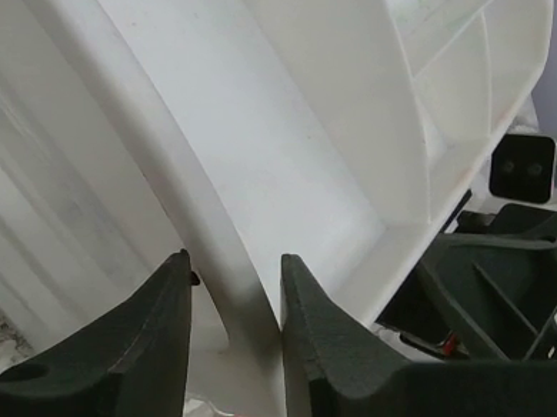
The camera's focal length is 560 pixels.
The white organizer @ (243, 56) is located 0.095 m from the end effector's fingertips.
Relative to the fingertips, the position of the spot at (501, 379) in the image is lower.
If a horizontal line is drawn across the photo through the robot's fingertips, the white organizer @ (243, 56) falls above it.
